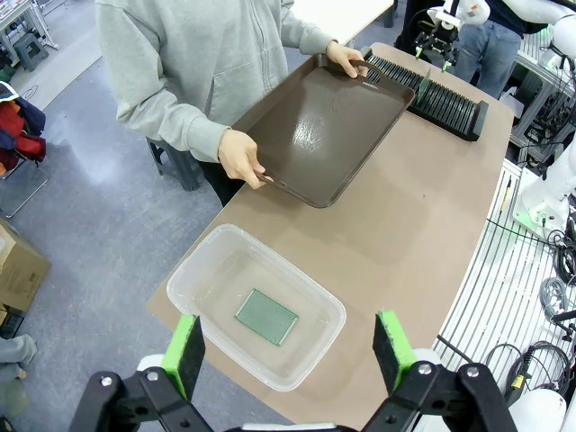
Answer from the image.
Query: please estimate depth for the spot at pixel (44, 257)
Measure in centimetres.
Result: 168.8 centimetres
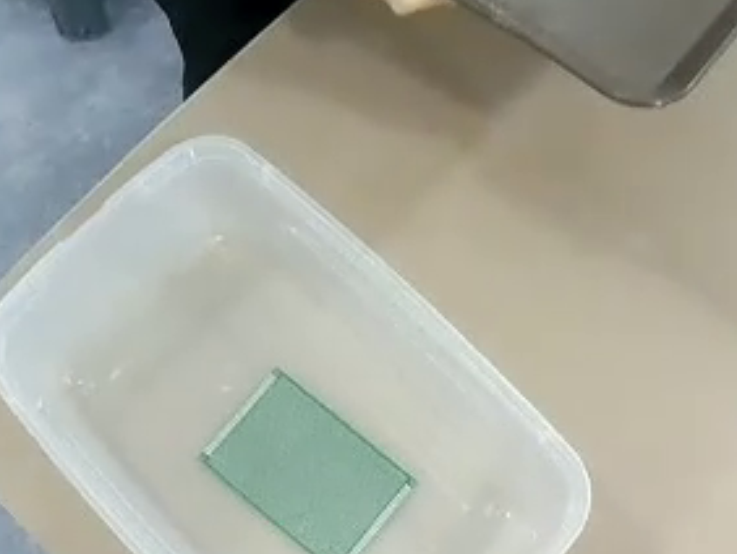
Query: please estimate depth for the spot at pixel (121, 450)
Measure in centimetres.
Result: 59.4 centimetres
